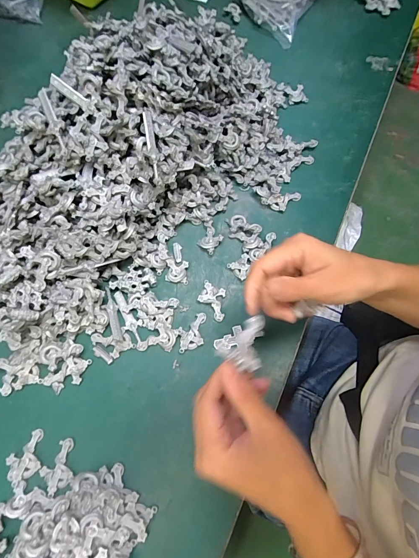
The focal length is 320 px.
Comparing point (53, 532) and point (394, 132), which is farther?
point (394, 132)

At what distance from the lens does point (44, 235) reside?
359mm

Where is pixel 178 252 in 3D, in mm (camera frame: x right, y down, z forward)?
(-40, -32, 405)

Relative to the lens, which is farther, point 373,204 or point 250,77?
point 373,204

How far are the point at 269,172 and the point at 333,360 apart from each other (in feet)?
0.912

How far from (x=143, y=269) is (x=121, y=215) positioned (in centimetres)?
7.4

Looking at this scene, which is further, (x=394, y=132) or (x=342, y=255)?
(x=394, y=132)

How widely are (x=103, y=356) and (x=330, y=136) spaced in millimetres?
433

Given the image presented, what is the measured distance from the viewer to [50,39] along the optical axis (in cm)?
60.6

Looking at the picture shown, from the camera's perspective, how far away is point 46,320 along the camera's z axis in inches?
13.92

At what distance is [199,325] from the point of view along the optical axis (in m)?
0.365

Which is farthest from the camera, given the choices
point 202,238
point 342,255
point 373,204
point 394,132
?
point 394,132

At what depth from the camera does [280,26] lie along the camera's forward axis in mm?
568

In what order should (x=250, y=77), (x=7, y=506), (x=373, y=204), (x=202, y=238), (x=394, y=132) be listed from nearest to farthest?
(x=7, y=506)
(x=202, y=238)
(x=250, y=77)
(x=373, y=204)
(x=394, y=132)

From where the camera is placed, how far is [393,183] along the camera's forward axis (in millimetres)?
1351

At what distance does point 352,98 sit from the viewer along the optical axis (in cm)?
50.6

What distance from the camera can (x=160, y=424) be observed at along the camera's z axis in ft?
1.081

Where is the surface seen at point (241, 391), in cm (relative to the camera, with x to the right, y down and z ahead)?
(2.2, 7.8, 21.4)

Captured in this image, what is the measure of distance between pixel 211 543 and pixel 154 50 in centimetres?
51.1

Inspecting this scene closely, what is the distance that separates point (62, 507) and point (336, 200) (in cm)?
46.6

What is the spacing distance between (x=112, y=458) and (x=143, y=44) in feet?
1.483

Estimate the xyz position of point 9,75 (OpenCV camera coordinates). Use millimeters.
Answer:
(-341, -346, 571)

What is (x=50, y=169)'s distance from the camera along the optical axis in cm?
37.9
